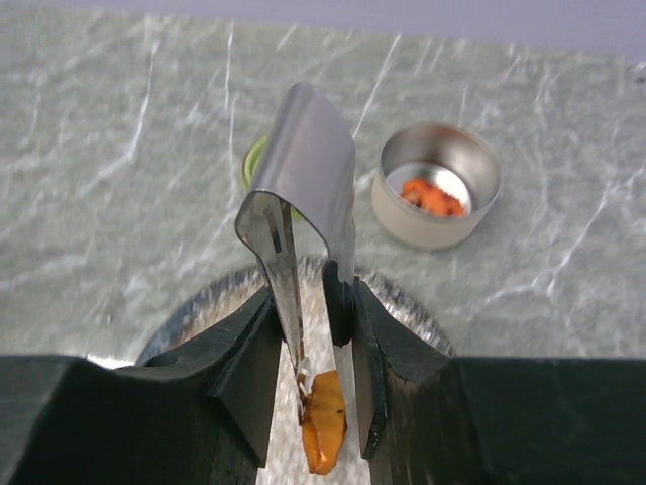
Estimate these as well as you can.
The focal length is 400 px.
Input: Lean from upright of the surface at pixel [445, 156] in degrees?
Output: 10
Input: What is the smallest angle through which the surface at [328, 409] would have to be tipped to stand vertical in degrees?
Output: 84
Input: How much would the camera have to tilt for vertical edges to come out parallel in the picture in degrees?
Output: 62
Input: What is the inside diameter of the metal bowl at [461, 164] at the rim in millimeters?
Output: 109
